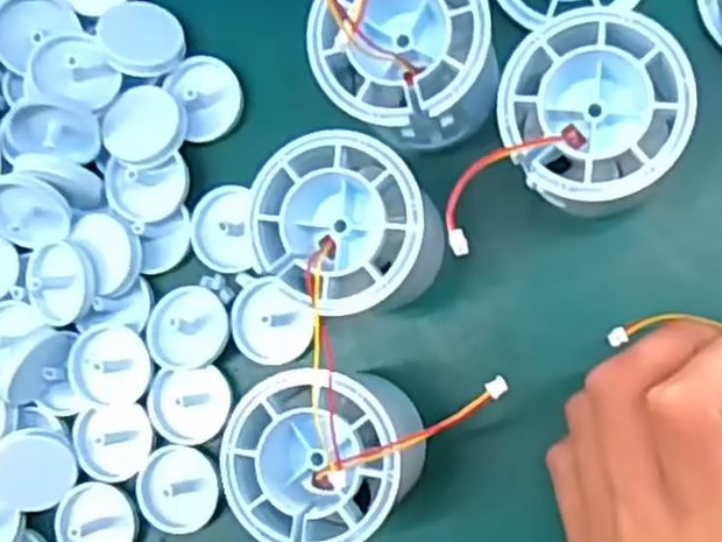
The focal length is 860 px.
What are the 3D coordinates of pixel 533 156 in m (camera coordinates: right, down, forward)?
(0.051, -0.033, 0.248)

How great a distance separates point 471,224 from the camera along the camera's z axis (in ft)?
1.002

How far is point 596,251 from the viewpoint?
0.296m

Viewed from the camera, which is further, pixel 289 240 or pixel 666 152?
pixel 289 240

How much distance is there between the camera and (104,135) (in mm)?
324

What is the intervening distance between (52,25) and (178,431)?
155mm

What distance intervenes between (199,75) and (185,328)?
0.094m

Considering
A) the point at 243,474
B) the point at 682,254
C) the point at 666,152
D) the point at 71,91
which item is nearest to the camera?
the point at 666,152

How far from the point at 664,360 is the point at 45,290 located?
0.224 meters

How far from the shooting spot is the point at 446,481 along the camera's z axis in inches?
11.92

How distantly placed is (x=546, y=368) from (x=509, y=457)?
3.4 cm

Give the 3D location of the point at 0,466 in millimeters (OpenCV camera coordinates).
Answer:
(-131, 72, 325)

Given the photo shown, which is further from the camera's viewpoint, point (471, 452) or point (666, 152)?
point (471, 452)

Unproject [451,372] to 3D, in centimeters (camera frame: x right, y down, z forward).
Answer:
(3.2, 3.6, 30.0)

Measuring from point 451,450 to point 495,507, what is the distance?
25mm

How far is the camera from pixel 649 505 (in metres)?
0.229

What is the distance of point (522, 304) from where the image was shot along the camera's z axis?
11.76 inches

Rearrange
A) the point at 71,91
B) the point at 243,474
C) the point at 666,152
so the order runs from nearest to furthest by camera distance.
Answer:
the point at 666,152
the point at 243,474
the point at 71,91

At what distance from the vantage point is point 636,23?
243mm

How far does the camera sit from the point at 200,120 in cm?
32.6

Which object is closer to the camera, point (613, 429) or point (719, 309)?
point (613, 429)

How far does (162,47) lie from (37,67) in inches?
1.73

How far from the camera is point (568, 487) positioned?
26.6 cm
